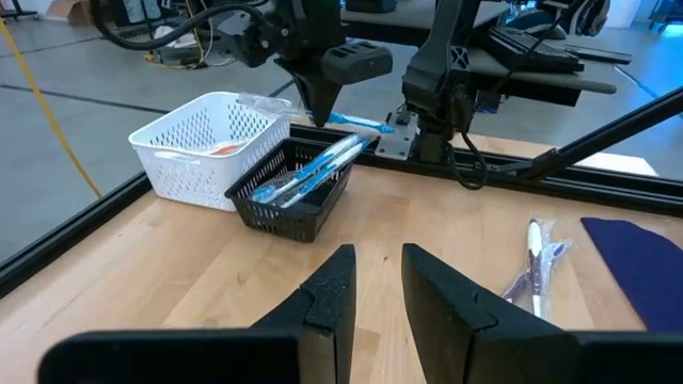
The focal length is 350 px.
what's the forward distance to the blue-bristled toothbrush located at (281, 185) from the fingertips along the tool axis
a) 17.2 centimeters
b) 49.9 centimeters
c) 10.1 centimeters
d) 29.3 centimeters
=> d)
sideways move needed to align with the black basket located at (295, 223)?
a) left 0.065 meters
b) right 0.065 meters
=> a)
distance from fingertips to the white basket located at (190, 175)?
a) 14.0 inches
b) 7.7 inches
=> a)
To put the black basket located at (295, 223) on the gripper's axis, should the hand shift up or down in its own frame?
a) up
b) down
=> b)
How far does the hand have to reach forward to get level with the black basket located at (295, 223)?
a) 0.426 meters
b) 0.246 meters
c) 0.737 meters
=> b)
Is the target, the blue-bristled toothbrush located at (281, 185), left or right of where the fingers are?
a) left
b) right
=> a)
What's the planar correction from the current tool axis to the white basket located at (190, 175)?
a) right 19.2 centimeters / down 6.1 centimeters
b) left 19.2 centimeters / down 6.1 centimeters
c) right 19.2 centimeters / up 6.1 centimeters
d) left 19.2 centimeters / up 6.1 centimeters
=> b)
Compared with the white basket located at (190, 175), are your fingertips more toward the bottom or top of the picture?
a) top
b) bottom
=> b)
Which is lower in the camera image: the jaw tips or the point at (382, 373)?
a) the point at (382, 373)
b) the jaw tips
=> a)
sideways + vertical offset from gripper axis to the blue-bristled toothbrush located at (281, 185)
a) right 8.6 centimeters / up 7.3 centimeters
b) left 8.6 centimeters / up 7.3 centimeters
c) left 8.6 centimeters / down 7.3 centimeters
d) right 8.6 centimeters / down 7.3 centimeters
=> c)
